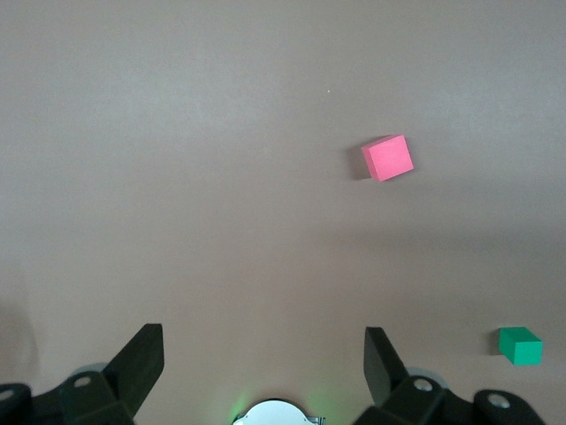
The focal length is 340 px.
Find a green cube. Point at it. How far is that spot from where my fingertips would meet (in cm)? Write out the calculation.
Where the fingertips would meet: at (264, 346), depth ≈ 16.4 cm
Green cube: at (522, 347), depth ≈ 63.7 cm
Ahead = object depth - fingertip depth = 63.7 - 16.4 = 47.3 cm
Right of the fingertips ≈ 45.4 cm
Down from the fingertips ≈ 18.4 cm
Total distance = √(ahead² + right² + down²) = √(47.3² + 45.4² + 18.4²) = 68.1 cm
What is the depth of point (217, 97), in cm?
60.2
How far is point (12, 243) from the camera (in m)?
0.68
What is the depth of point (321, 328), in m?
0.70
